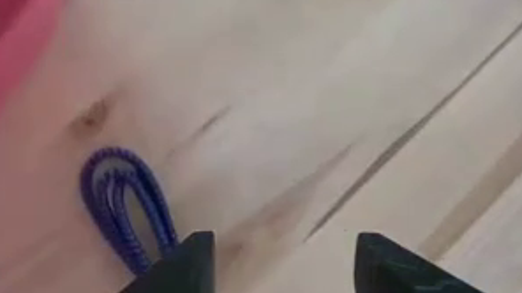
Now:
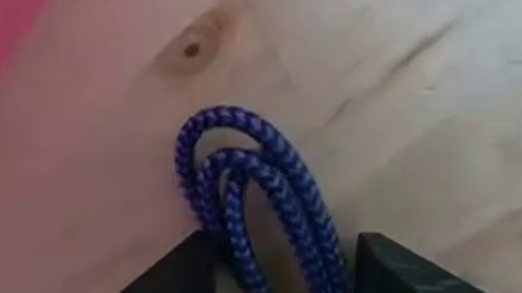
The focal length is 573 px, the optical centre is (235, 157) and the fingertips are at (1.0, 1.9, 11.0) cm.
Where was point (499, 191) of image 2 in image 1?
[252, 198]
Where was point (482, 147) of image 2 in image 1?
[242, 174]
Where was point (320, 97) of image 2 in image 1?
[158, 149]
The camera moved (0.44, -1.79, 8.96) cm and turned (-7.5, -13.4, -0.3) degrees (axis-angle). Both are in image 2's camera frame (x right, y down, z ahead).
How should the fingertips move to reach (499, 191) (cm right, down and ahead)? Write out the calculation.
Same point in image 1: (252, 198)
Lens distortion: small
Without the rotation = (252, 198) rotated by (7.5, 13.4, 0.3) degrees = (390, 123)
Parallax in x = 390 - 499 = -109 px
Pixels from centre = 390 - 235 = 155 px
Depth = (focal length * move right - pixels from centre * move ahead) / parallax = (573 * 0.44 - 155 * 8.96) / (-109) = (252.12 - 1388.8) / (-109) = -1136.68 / (-109) = 10.4 cm
Right of the camera = (x - centre x) * depth / focal length = (499 - 235) * 10.4 / 573 = 4.8 cm
Down from the camera = (y - centre y) * depth / focal length = (191 - 157) * 10.4 / 573 = 0.6 cm
Offset = (right, down, depth) - fingertips = (4.8, 0.6, 10.4) - (1.0, 1.9, 11.0) = (3.8, -1.3, -0.6) cm
Is that point where the fingertips would close? maybe
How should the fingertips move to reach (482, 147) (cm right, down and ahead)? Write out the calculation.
Same point in image 1: (242, 174)
Lens distortion: small
Without the rotation = (242, 174) rotated by (7.5, 13.4, 0.3) degrees = (380, 98)
Parallax in x = 380 - 482 = -102 px
Pixels from centre = 380 - 235 = 145 px
Depth = (focal length * move right - pixels from centre * move ahead) / parallax = (573 * 0.44 - 145 * 8.96) / (-102) = (252.12 - 1299.2) / (-102) = -1047.08 / (-102) = 10.3 cm
Right of the camera = (x - centre x) * depth / focal length = (482 - 235) * 10.3 / 573 = 4.4 cm
Down from the camera = (y - centre y) * depth / focal length = (147 - 157) * 10.3 / 573 = -0.2 cm
Offset = (right, down, depth) - fingertips = (4.4, -0.2, 10.3) - (1.0, 1.9, 11.0) = (3.4, -2.1, -0.7) cm
Is that point where the fingertips would close? no
